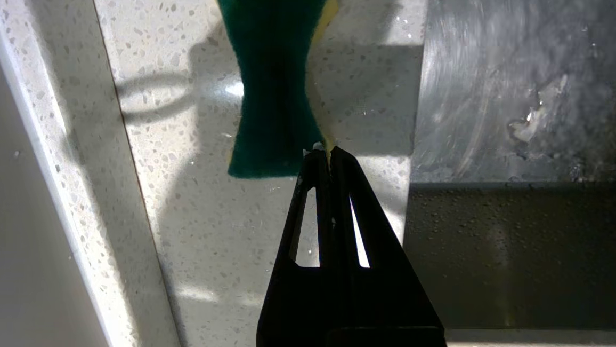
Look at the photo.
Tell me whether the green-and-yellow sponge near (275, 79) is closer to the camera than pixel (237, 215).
Yes.
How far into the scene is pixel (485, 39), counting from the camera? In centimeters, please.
38.7cm from the camera.
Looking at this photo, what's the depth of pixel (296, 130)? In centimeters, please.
Around 16.5cm.
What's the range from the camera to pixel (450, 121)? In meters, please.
0.415m from the camera.
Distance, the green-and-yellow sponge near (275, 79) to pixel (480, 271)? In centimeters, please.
About 25.4cm.
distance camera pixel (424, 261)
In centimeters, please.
Depth: 31.6cm.
